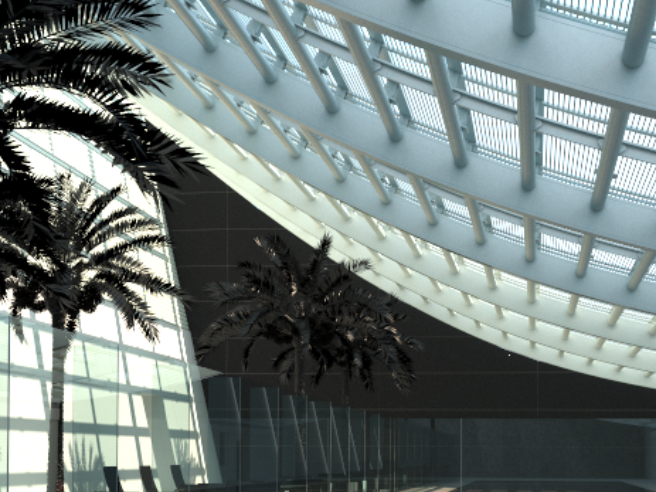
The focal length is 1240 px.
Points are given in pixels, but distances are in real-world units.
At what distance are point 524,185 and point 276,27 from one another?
416 centimetres

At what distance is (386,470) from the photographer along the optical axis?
3749 cm

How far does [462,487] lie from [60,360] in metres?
28.6

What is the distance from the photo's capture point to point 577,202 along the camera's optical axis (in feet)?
54.2

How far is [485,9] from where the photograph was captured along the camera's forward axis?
35.5 feet

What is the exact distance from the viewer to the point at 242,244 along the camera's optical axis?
43.1m

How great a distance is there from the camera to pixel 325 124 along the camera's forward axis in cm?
1727

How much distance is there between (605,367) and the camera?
131 feet

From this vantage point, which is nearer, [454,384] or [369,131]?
[369,131]

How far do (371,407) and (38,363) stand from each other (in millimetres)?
30286

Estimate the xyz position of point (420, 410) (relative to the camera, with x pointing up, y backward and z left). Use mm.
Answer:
(-5488, -41083, -3076)

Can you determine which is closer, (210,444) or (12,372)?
(12,372)

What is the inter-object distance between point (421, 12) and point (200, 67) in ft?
23.7

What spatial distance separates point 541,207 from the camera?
16.6 meters

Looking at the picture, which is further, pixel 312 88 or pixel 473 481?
pixel 473 481

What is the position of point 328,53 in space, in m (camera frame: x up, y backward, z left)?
(2.12, -14.35, -0.02)

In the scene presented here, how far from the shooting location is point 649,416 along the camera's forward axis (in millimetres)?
39778

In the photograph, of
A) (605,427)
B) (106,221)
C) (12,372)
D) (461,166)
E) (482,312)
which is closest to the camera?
(12,372)

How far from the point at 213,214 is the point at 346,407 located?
590 inches

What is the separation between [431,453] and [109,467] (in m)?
27.0

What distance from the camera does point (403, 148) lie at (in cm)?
1703

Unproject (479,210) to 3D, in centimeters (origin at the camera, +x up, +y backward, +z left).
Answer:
(55, -1989, -242)

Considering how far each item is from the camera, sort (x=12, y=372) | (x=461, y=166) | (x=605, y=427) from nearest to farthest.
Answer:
(x=12, y=372)
(x=461, y=166)
(x=605, y=427)
